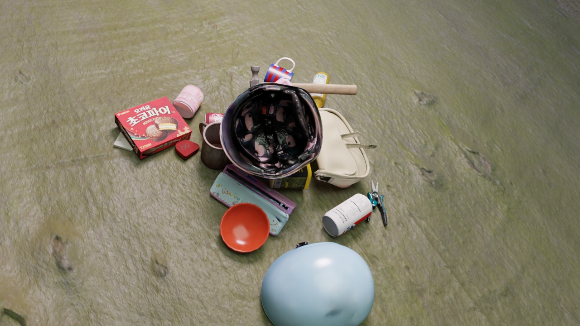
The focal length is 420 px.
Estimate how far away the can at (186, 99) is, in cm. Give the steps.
Endpoints: (199, 88), (179, 113)
Real size ≈ 9.3 cm
Size in the image = √((199 − 179)² + (113 − 88)²) = 32 px
Depth = focal length × real size ÷ size in the image = 420 × 9.3 ÷ 32 = 122.1 cm
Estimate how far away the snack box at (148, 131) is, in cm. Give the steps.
Endpoints: (127, 144), (185, 120)
Real size ≈ 16.9 cm
Size in the image = √((185 − 127)² + (144 − 120)²) = 63 px
Depth = focal length × real size ÷ size in the image = 420 × 16.9 ÷ 63 = 112.7 cm
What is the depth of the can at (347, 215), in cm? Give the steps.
Endpoints: (324, 229), (370, 201)
Real size ≈ 14.5 cm
Size in the image = √((370 − 324)² + (229 − 201)²) = 54 px
Depth = focal length × real size ÷ size in the image = 420 × 14.5 ÷ 54 = 112.8 cm
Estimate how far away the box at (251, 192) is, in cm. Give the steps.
Endpoints: (217, 176), (287, 222)
Real size ≈ 21.9 cm
Size in the image = √((287 − 217)² + (222 − 176)²) = 84 px
Depth = focal length × real size ÷ size in the image = 420 × 21.9 ÷ 84 = 109.5 cm
